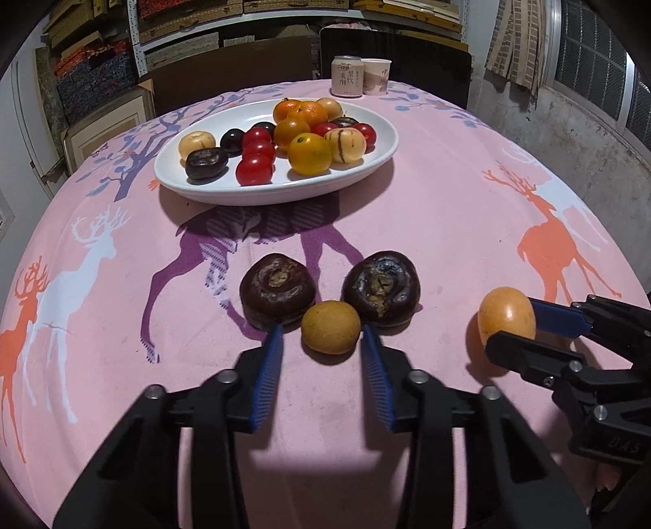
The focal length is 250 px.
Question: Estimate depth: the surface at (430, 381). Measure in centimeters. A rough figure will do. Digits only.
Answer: 7

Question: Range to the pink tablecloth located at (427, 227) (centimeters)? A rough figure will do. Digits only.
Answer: 18

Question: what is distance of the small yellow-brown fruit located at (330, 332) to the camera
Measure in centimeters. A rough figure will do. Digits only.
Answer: 11

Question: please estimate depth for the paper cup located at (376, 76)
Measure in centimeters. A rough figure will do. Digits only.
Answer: 40

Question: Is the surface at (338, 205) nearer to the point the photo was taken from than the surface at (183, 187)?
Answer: Nope.

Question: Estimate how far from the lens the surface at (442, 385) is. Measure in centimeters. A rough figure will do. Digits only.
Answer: 7

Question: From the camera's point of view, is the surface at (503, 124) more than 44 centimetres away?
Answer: Yep.

